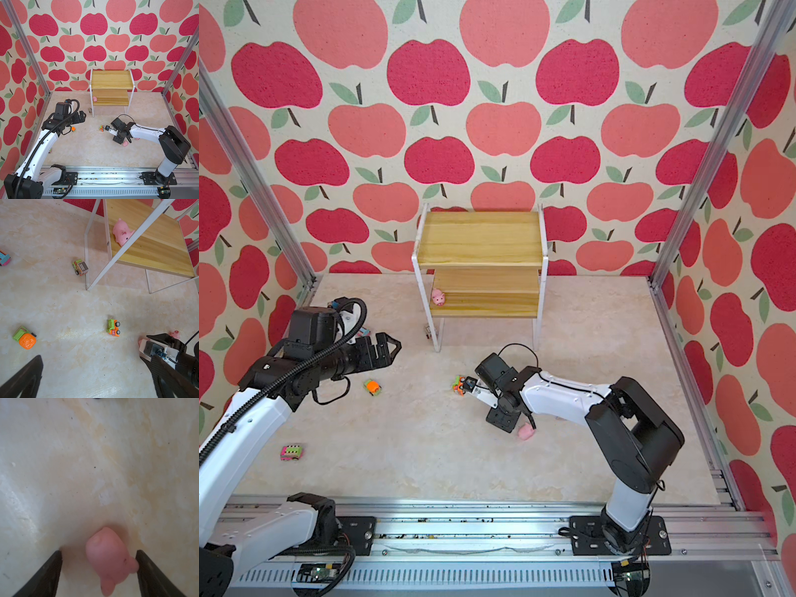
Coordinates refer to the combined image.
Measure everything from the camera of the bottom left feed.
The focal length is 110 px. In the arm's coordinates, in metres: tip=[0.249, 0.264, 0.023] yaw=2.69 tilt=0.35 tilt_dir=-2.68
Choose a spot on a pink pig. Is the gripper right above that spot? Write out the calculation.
Pink pig: at (107, 558)
Where the gripper would land: (97, 556)
Offset right in the picture: about 0.005 m
Offset up in the picture: about 0.008 m
Picture right, in the arm's axes = (cos(yaw), sin(yaw)) = (cos(2.69), sin(2.69)) = (-0.900, 0.436)
Picture up, in the arm's axes = (-sin(yaw), cos(yaw)) = (-0.436, -0.900)
Move = offset right * picture right + offset up * picture up = 0.005 * (-0.900, 0.436) + 0.008 * (-0.436, -0.900) = (-0.008, -0.005) m
New position = tip + move = (0.249, 0.264) + (-0.008, -0.005) = (0.241, 0.259) m
Distance to move = sqrt((-0.008)^2 + (-0.005)^2) = 0.009 m
Lined up (within 0.02 m)? 0.009 < 0.02, so yes
